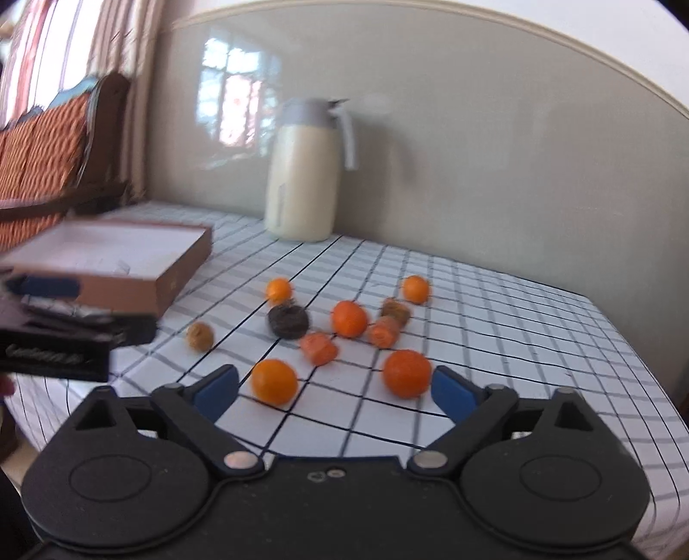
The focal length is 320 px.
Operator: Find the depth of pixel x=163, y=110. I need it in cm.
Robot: 72
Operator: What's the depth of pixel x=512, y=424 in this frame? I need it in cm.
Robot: 8
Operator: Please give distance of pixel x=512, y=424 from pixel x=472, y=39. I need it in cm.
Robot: 72
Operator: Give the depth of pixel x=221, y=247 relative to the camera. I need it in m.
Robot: 0.53
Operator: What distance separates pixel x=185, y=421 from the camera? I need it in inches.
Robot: 3
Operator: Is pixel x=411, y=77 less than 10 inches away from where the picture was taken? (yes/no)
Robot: no
